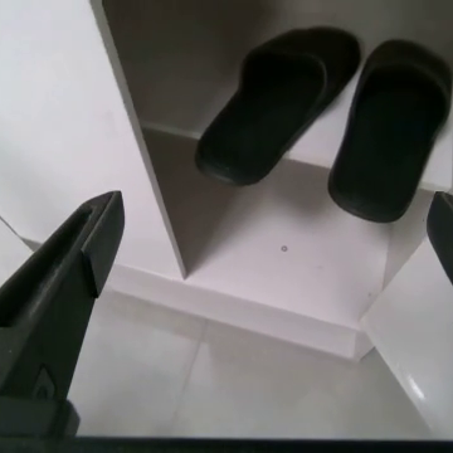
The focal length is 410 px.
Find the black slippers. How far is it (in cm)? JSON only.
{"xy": [391, 126], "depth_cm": 38.3}
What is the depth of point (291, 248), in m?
0.594
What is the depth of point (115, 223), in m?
0.118
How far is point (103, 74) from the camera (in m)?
0.279
